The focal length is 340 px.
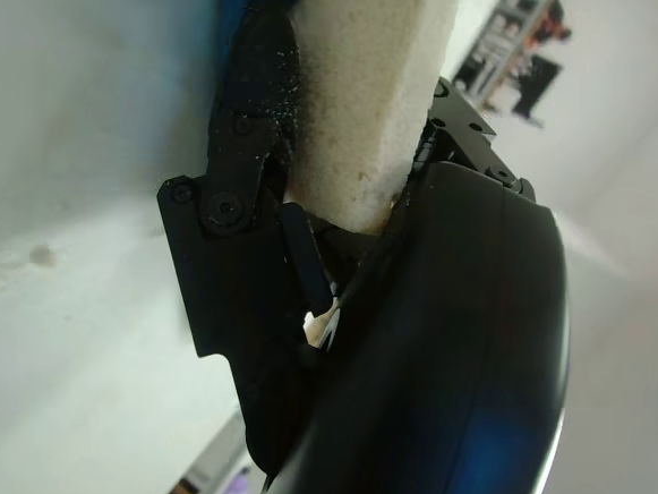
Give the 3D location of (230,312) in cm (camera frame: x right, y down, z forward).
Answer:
(-2.2, 1.4, 7.5)

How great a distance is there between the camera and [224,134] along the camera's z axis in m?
0.077

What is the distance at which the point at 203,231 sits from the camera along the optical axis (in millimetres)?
76

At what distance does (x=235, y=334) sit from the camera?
75mm

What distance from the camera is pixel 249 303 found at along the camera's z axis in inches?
2.97

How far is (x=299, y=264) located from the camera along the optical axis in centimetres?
7.9

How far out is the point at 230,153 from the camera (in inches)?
3.02

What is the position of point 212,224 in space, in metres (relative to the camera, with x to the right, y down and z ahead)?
(-0.026, -0.005, 0.076)

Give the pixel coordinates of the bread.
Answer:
(367, 99)

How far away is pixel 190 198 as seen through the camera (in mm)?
77

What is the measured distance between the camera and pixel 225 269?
0.076 meters
